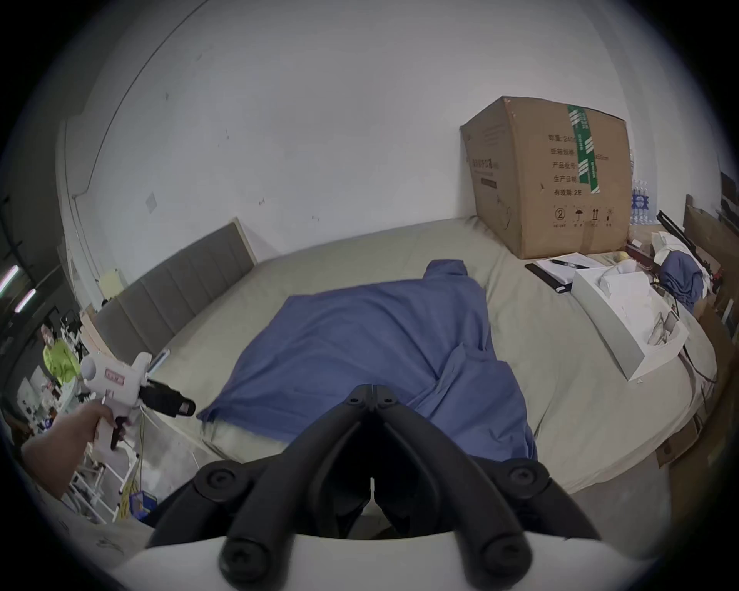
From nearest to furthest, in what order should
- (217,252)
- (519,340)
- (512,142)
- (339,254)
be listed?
1. (519,340)
2. (512,142)
3. (339,254)
4. (217,252)

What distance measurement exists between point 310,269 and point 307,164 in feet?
2.130

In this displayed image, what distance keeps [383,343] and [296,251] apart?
111.4cm

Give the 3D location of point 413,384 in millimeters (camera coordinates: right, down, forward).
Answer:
(71, 142, 331)

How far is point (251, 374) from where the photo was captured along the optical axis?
0.446 m

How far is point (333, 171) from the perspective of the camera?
1.094 metres

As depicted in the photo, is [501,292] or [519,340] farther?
[501,292]

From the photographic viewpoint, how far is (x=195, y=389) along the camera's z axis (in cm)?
44.7

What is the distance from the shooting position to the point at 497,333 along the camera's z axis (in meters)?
0.381

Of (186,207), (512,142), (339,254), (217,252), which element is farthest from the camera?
(186,207)

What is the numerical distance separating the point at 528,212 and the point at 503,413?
56.5cm

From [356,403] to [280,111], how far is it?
1479 millimetres

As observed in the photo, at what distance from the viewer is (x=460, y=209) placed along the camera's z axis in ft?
3.580

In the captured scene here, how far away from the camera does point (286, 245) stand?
1.399m

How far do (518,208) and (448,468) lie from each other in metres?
0.707

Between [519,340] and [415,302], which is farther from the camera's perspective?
[415,302]

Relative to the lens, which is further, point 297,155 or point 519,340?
point 297,155

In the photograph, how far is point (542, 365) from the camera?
285 mm

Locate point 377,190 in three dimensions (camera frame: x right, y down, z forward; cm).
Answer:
(4.5, -58.1, 111.8)

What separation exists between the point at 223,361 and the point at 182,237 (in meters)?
1.784

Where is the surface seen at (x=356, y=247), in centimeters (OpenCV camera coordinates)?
(-6.4, -24.1, 106.2)

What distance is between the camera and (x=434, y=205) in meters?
1.110

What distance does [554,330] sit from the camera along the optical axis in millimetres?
330
